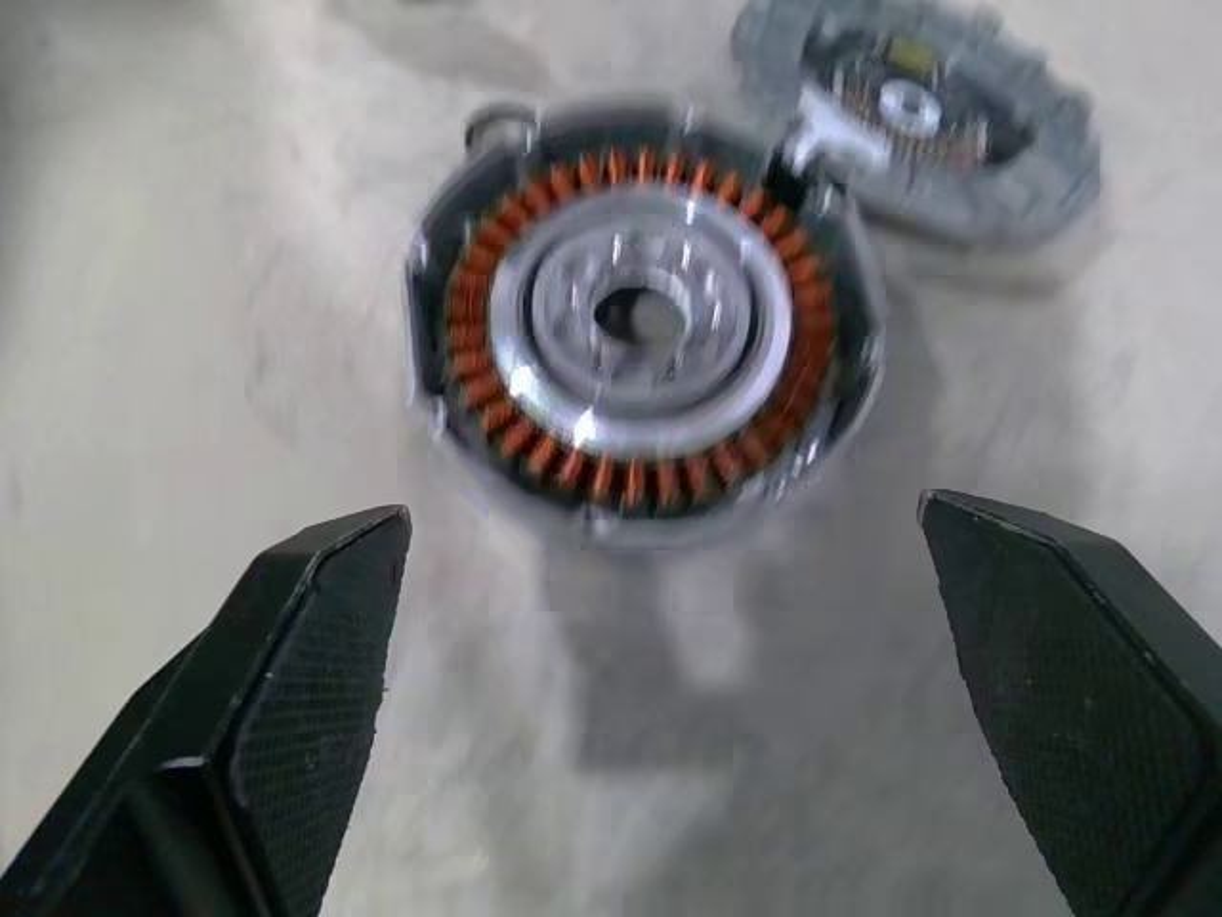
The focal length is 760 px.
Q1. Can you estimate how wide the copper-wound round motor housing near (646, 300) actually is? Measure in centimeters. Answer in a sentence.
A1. To fit around the copper-wound round motor housing near (646, 300), the fingers should spread 9.3cm.

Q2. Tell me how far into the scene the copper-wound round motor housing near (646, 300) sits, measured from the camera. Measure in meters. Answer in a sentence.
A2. The z-distance from the camera to the copper-wound round motor housing near (646, 300) is 0.159m.

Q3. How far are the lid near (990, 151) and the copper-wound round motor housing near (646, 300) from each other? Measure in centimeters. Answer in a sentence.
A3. The actual distance between the lid near (990, 151) and the copper-wound round motor housing near (646, 300) is close to 9.9cm.

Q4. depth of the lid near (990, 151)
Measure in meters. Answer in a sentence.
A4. From the lens, the lid near (990, 151) is about 0.184m away.

